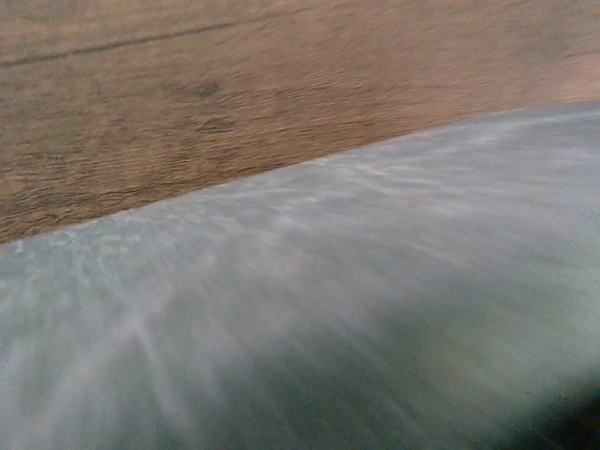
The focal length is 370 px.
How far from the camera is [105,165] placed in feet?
0.297

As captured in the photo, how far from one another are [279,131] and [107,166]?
0.150ft

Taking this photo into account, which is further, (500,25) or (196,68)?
(500,25)

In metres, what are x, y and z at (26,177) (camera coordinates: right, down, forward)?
(-0.065, -0.012, 0.085)

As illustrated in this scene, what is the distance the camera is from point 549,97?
5.36 inches

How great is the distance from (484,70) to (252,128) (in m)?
0.083

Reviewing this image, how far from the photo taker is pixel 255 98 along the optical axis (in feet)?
0.328

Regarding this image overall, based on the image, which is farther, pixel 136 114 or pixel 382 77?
pixel 382 77

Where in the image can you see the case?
(328, 310)

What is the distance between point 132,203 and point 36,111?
2.9 cm

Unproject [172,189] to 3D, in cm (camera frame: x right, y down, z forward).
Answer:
(-3.5, -1.0, 9.7)

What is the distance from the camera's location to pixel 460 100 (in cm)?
12.3

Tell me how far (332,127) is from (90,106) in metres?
0.064

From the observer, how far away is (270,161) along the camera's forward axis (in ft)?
0.343

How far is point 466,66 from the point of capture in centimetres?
12.1

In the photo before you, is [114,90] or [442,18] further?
[442,18]

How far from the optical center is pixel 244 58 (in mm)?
97

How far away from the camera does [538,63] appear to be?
0.131 m
